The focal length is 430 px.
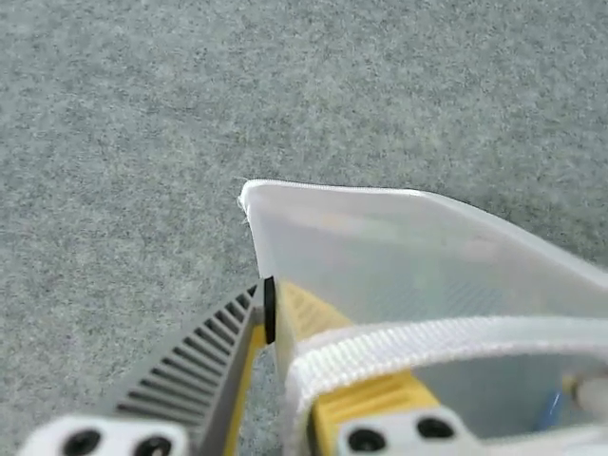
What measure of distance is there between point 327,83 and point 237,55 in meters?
0.07

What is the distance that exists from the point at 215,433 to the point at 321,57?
1.001 feet

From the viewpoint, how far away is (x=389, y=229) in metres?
0.21

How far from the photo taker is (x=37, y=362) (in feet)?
0.86

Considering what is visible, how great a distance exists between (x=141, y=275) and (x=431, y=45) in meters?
0.27

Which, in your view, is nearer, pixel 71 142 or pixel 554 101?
pixel 71 142

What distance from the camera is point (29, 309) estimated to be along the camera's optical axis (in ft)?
0.88

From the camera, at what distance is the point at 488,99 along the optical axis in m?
0.33

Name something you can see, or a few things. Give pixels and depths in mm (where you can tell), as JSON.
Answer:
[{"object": "white mesh pouch", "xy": [399, 257]}, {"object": "grey counter", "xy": [143, 114], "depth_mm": 302}]

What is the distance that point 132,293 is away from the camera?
0.28 meters

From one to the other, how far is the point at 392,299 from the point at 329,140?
150 millimetres

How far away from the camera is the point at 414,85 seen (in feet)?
1.06

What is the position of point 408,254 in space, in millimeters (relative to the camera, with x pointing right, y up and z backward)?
(54, -14, -205)

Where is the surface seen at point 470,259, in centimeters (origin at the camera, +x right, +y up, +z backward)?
(8.4, -1.7, -20.5)

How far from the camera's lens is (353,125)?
313 millimetres

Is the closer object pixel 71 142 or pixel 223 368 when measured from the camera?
pixel 223 368

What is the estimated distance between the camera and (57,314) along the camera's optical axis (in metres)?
0.27

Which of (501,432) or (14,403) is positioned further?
(14,403)
